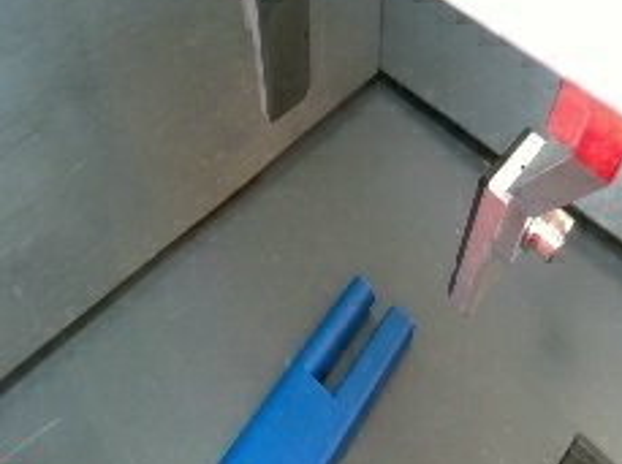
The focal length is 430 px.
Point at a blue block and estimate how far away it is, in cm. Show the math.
Position in the image: (281, 462)
Endpoints: (277, 385), (351, 431)
Apparent size = sqrt((351 - 277)^2 + (431 - 385)^2) = 87 px
True size ≈ 3.8 cm
Depth = focal length * true size / apparent size = 430 * 3.8 / 87 = 18.8 cm
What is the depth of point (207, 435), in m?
0.202
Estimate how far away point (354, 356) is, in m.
0.222
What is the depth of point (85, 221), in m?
0.221
